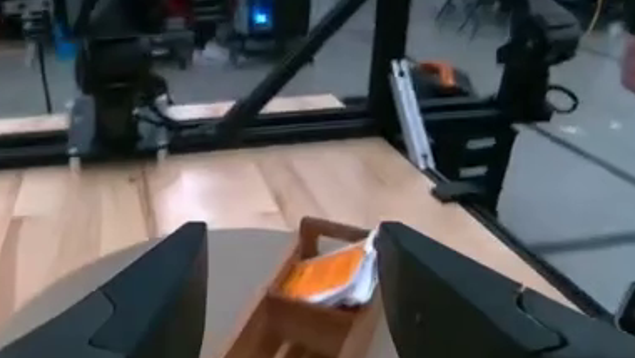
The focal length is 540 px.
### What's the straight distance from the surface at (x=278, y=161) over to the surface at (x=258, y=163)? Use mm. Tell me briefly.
Roughly 26 mm.

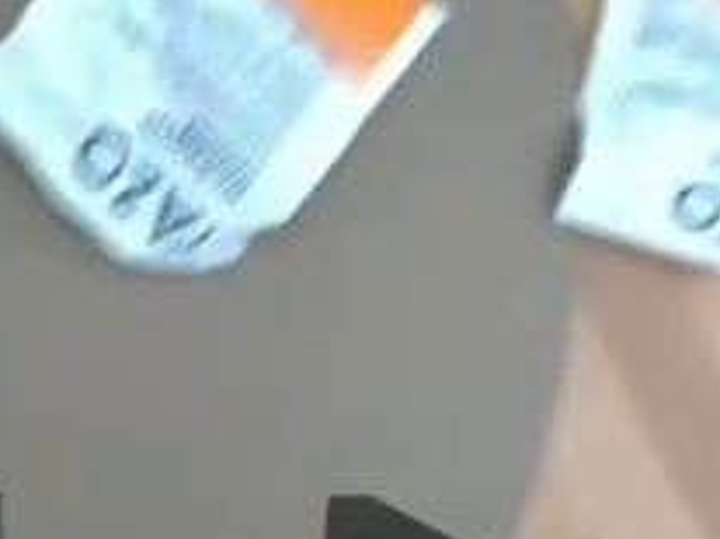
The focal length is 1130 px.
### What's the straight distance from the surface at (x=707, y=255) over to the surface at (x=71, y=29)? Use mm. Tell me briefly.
Roughly 143 mm.

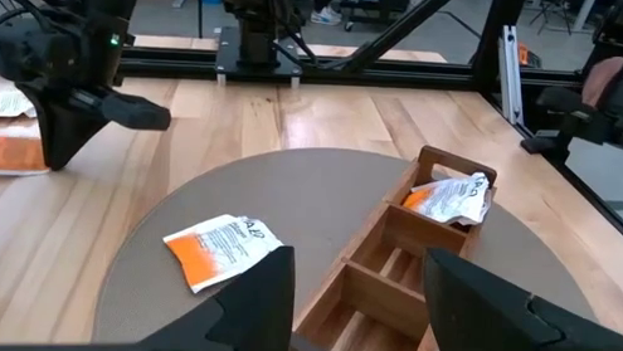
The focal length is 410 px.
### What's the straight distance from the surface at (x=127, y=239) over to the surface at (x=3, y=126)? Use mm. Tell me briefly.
Roughly 253 mm.

